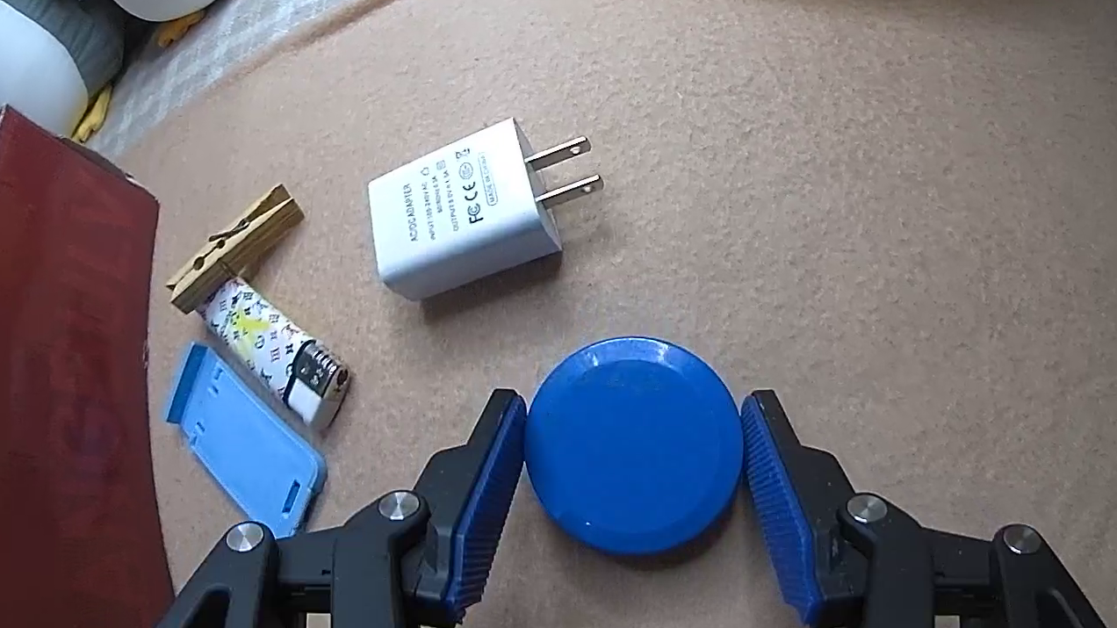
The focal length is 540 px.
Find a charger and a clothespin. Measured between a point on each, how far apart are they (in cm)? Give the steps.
Charger: pixel (463, 224), depth ≈ 13.2 cm
Clothespin: pixel (234, 246), depth ≈ 14.9 cm
Offset across the image ≈ 9.3 cm
Depth offset = 14.9 − 13.2 = 1.7 cm
Total distance = √(offset across the image² + depth offset²) = √(9.3² + 1.7²) = 9.5 cm
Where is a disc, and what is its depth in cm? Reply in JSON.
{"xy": [634, 443], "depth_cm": 11.2}
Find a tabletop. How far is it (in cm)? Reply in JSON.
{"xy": [891, 198], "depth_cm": 14.3}
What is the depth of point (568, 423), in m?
0.115
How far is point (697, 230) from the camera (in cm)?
14.8
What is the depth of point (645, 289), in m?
0.144
